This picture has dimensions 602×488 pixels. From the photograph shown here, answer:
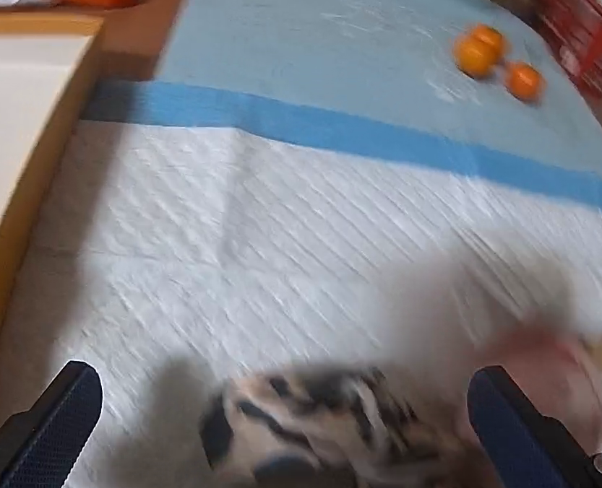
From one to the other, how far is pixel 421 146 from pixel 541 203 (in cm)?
8.9

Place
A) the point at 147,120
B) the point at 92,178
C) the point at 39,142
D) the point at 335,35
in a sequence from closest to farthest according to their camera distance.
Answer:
the point at 39,142, the point at 92,178, the point at 147,120, the point at 335,35

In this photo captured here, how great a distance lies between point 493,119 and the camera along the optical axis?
29.2 centimetres

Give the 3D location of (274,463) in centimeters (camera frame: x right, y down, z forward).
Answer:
(-0.7, 5.9, 11.0)

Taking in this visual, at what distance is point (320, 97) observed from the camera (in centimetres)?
24.5

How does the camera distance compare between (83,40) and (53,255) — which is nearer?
(53,255)

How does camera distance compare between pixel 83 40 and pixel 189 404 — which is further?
pixel 83 40

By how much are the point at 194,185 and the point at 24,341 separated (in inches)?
3.75

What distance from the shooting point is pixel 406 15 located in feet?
1.147

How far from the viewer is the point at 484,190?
0.789ft

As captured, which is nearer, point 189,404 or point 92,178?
point 189,404

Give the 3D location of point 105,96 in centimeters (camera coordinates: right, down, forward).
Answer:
(-9.9, -7.6, 20.2)

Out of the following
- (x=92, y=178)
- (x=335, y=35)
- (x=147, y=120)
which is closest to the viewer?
(x=92, y=178)

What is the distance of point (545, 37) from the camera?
0.456 m

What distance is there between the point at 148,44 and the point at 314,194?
0.462 feet

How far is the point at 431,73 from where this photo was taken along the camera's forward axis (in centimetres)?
30.1

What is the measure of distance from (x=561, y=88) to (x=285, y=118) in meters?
0.329

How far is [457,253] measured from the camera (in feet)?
0.683

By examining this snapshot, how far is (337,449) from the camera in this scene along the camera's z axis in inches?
4.31

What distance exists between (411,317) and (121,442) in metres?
0.122

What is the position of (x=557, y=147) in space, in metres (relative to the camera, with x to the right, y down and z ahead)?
(0.202, -0.076, 0.303)

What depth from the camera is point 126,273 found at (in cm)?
15.7

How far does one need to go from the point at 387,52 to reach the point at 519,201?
0.143 meters
